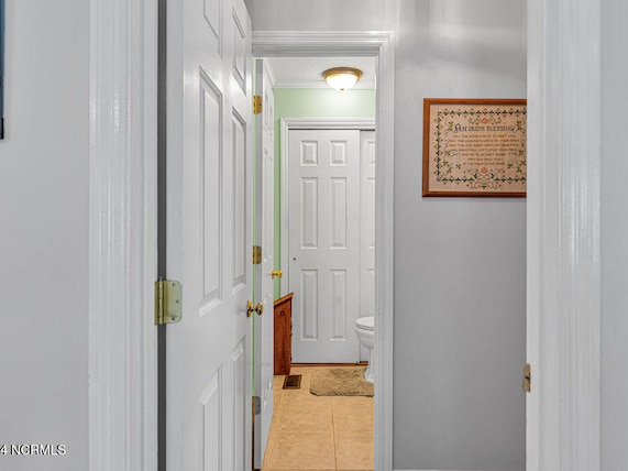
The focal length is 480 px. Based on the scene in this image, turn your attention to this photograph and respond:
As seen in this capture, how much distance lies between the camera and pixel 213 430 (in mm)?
1342

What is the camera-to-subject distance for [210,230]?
1.30 meters

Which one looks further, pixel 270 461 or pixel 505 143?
pixel 270 461

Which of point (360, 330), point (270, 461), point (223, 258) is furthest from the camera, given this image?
point (360, 330)

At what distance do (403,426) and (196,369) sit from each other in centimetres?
131

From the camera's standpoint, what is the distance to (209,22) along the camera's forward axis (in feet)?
4.16

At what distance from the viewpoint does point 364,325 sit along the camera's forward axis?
378 centimetres

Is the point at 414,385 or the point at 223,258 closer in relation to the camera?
the point at 223,258

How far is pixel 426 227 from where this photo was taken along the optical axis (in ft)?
7.01

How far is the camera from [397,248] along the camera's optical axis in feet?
7.01

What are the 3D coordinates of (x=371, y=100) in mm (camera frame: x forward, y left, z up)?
(4161, -491, 1157)

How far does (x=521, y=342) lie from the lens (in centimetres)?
213

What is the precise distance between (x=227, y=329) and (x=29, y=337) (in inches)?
25.3

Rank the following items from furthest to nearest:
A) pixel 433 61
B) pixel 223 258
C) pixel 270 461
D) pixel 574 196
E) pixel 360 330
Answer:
pixel 360 330 → pixel 270 461 → pixel 433 61 → pixel 223 258 → pixel 574 196

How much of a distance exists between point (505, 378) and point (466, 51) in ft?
4.74

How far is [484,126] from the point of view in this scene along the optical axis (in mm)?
2130

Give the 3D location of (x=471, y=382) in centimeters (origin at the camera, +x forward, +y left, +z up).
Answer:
(214, -70, -65)

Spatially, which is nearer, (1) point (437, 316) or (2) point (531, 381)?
(2) point (531, 381)

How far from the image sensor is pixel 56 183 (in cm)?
92

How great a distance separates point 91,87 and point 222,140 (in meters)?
0.55

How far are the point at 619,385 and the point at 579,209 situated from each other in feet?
1.05

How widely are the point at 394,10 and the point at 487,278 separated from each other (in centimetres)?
125

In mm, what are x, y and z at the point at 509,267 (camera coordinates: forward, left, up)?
(2132, -863, -143)
